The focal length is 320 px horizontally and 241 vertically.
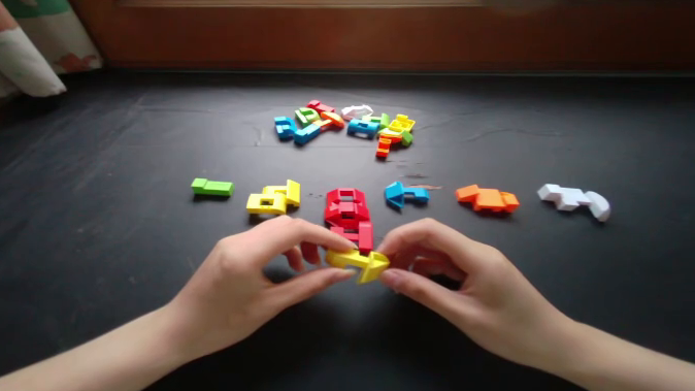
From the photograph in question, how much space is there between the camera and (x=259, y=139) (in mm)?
384

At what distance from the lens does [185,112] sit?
0.414 meters

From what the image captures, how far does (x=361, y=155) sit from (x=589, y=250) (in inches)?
9.16

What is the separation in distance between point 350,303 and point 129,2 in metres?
0.610

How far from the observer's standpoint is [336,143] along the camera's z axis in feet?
1.289

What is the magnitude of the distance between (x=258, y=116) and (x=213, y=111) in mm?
69

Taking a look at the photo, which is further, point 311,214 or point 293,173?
point 293,173

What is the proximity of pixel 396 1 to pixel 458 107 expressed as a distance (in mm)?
232

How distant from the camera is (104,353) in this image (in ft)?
0.632

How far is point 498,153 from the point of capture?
1.303 feet

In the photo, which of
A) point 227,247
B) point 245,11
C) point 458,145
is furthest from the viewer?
point 245,11

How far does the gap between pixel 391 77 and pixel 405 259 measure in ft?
1.426

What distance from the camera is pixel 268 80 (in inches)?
19.77

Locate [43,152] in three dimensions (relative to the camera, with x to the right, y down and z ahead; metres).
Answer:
(-0.361, -0.065, 0.340)

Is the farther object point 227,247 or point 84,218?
point 84,218

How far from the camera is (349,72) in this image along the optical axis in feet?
1.792

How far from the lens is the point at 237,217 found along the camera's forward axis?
1.009ft

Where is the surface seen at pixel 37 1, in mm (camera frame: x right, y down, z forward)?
(-411, -338, 330)

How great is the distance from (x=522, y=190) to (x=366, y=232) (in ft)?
0.599

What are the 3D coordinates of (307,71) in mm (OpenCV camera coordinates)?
(-71, -298, 542)

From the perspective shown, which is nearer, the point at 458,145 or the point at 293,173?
the point at 293,173

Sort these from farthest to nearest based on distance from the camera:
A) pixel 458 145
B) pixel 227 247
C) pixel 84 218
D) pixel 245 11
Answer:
pixel 245 11
pixel 458 145
pixel 84 218
pixel 227 247

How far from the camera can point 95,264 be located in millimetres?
262
